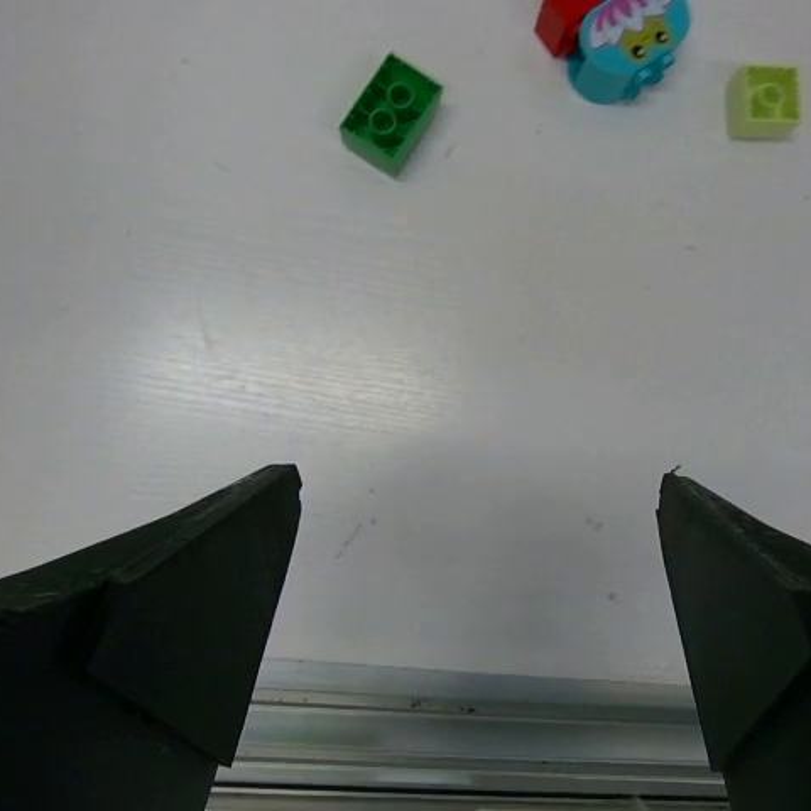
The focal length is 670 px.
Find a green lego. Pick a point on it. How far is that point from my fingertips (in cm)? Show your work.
Where the fingertips would meet: pixel (474, 486), depth ≈ 14.9 cm
Green lego: pixel (387, 122), depth ≈ 32.8 cm
Forward = object depth - fingertip depth = 32.8 - 14.9 = 17.9 cm
Right of the fingertips ≈ -5.1 cm
Down from the fingertips ≈ -16.0 cm
Straight-line distance = √(forward² + right² + down²) = √(17.9² + (-5.1)² + (-16.0)²) = 24.5 cm
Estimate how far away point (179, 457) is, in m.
0.328
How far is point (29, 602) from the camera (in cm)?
7.2
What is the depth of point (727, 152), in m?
0.370
